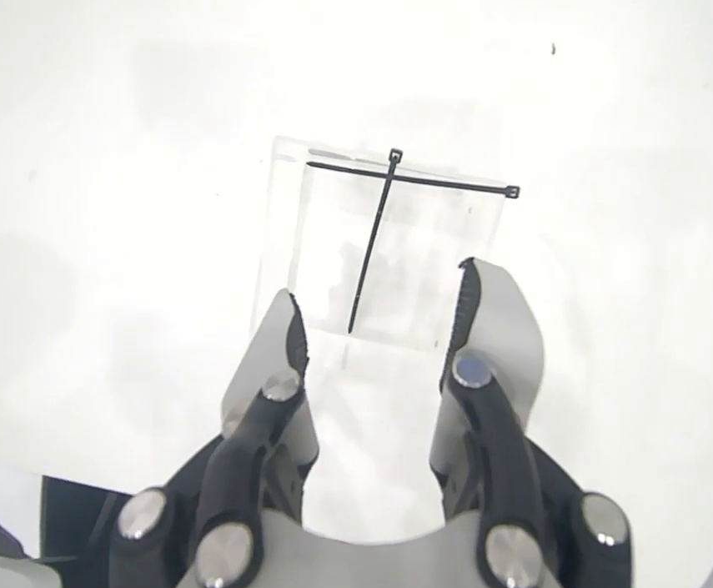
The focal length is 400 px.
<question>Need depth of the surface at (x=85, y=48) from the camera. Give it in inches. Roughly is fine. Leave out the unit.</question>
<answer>7</answer>
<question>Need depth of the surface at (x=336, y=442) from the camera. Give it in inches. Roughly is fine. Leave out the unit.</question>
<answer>8</answer>
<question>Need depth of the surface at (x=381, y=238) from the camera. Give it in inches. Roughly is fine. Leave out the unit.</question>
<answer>7</answer>
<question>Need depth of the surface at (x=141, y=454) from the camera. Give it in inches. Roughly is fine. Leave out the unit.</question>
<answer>9</answer>
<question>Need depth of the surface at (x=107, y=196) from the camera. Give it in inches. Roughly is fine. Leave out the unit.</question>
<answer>8</answer>
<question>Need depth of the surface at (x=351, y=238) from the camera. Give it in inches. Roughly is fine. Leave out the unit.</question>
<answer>7</answer>
